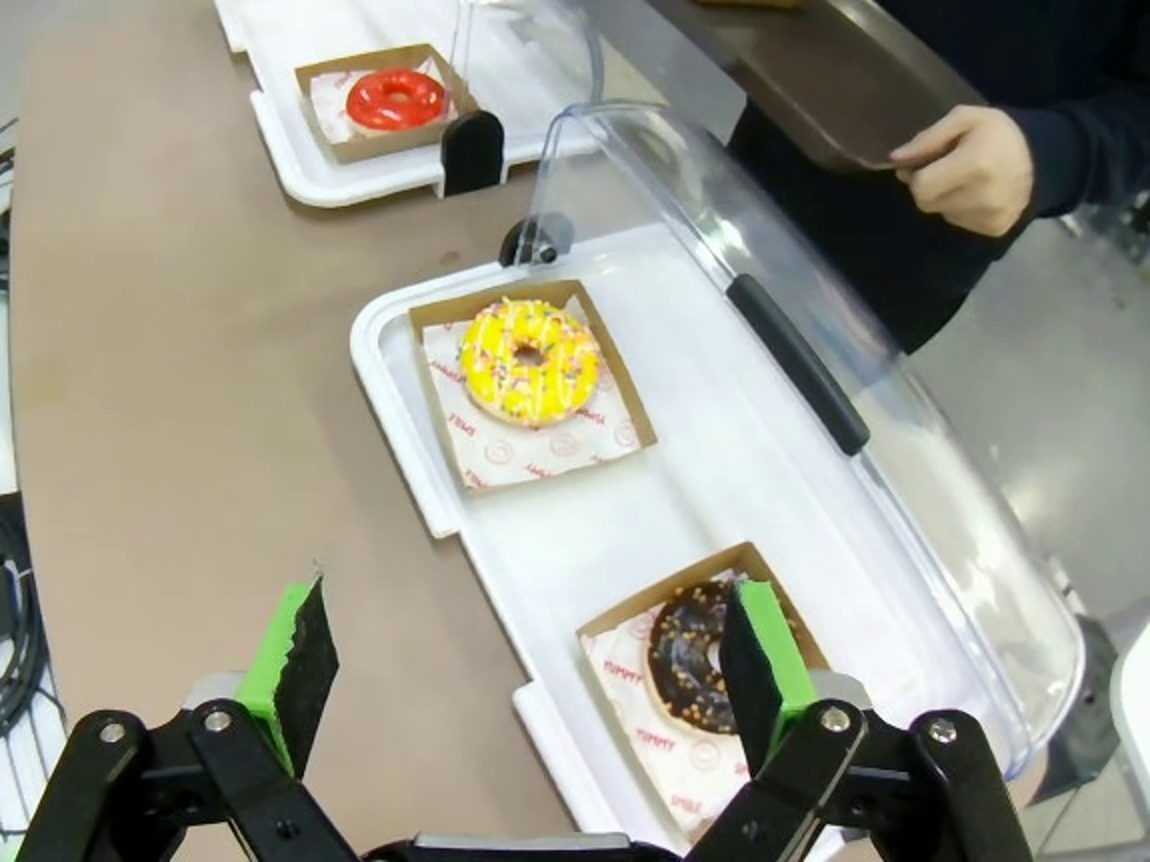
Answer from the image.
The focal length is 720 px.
Operator: Of the dark chocolate donut at column 691, row 621 and the red-glazed donut at column 393, row 101, which has the smaller depth? Use a full sentence.
Robot: Checking the dark chocolate donut at column 691, row 621 against the red-glazed donut at column 393, row 101, the one with less depth is the dark chocolate donut.
Operator: Is the yellow donut at column 531, row 361 small enough across to fit a 60 millimeters opening? (yes/no)
Robot: No
Operator: Quick one: depth of the yellow donut at column 531, row 361? Use a full sentence.
Robot: The distance from the camera to the yellow donut at column 531, row 361 is 479 millimeters.
